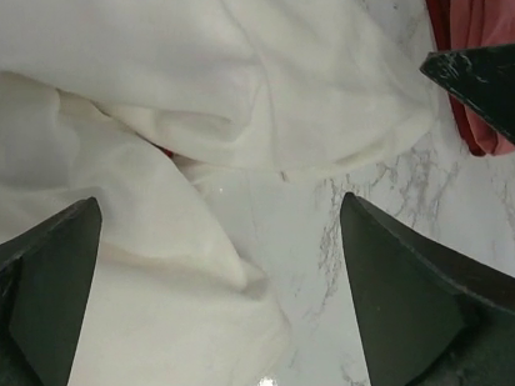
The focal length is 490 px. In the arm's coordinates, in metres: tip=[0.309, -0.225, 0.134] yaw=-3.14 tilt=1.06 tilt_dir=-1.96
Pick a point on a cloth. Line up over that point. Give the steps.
Cloth: pixel (50, 46)
Spot straight below the gripper: (126, 198)
Offset right in the image ≈ -0.038 m
Offset up in the image ≈ 0.055 m
Image right, in the arm's axes = (cos(yaw), sin(yaw)) = (cos(-3.14), sin(-3.14)) = (-1.000, -0.002)
Image up, in the arm's axes = (-sin(yaw), cos(yaw)) = (0.002, -1.000)
Move = offset right × image right + offset up × image up = -0.038 × (-1.000, -0.002) + 0.055 × (0.002, -1.000) = (0.038, -0.055) m
New position = tip + move = (0.309, -0.225) + (0.038, -0.055) = (0.347, -0.280) m
Length of the move = √(0.038² + (-0.055)²) = 0.067 m
Lined up before moving (within 0.02 m)? 0.067 ≥ 0.02, so no
